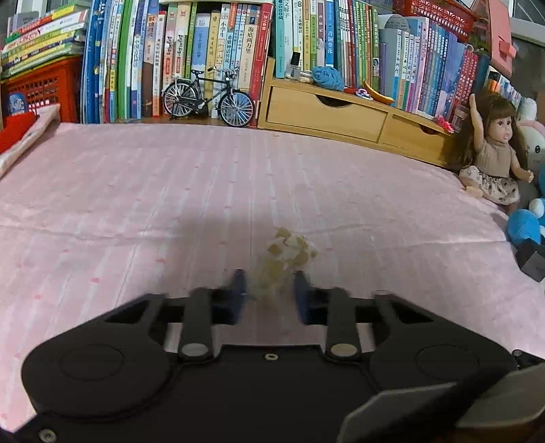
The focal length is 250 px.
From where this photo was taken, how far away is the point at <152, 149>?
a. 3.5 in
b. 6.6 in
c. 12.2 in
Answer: c.
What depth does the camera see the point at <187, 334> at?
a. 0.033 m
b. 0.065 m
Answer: b.
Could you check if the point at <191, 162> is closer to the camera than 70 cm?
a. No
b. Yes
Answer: b.
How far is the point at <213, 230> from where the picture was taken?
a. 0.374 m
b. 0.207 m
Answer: b.
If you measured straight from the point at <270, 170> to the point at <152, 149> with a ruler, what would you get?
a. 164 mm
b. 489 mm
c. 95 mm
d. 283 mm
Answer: a.
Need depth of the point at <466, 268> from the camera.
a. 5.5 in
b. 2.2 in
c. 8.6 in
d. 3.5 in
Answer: c.
